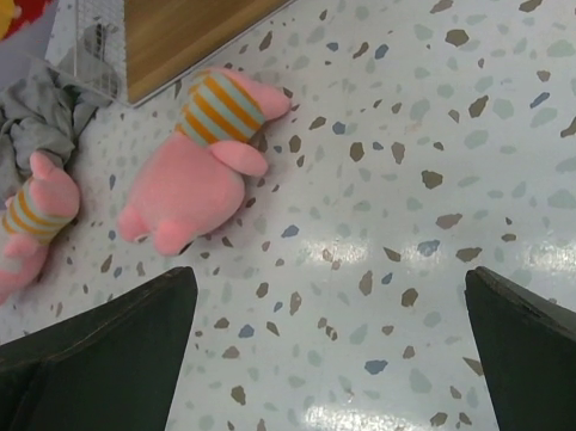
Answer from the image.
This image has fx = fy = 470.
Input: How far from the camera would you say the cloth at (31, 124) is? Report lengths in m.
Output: Around 0.657 meters.
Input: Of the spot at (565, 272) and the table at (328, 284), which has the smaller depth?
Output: Closer: the spot at (565, 272)
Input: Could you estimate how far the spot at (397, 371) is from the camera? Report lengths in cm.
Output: 35.4 centimeters or so.
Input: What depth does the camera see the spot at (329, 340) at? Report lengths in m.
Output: I'd say 0.394 meters.
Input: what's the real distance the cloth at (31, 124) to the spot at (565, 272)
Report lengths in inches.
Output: roughly 25.9 inches
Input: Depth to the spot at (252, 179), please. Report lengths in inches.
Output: 19.1 inches, roughly.
